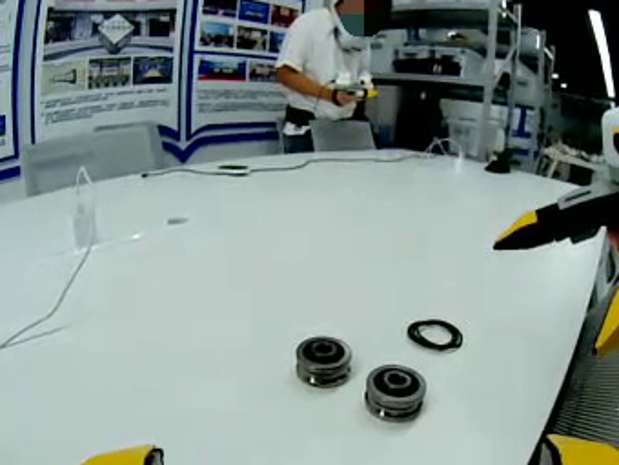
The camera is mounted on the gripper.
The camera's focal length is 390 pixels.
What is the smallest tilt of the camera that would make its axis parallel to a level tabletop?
19°

